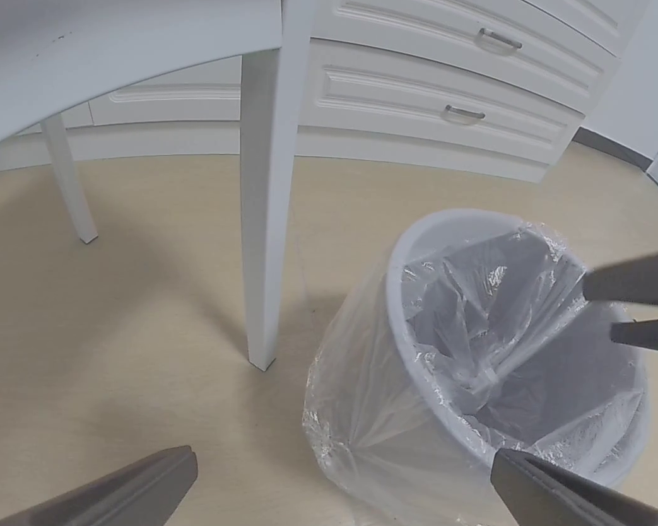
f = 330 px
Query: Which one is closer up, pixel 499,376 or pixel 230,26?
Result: The nearer one is pixel 230,26.
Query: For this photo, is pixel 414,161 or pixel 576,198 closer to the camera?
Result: Going with pixel 414,161.
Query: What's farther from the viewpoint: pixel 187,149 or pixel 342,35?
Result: The more distant is pixel 187,149.
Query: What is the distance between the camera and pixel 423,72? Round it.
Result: Looks like 62 cm.
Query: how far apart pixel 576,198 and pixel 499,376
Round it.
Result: Approximately 105 cm.
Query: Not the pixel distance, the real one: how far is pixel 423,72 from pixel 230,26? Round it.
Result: Close to 64 cm.
